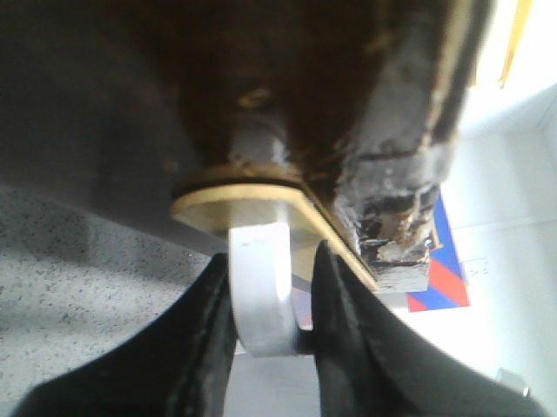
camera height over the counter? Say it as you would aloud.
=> Seven inches
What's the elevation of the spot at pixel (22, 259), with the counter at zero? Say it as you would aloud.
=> Zero inches
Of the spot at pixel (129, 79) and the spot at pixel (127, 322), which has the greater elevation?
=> The spot at pixel (129, 79)
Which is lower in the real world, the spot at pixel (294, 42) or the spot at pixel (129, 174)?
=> The spot at pixel (129, 174)
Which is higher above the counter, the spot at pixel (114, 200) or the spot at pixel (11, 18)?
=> The spot at pixel (11, 18)
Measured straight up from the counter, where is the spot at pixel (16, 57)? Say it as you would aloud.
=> Five inches
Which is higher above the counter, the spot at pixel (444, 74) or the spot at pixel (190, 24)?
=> The spot at pixel (444, 74)
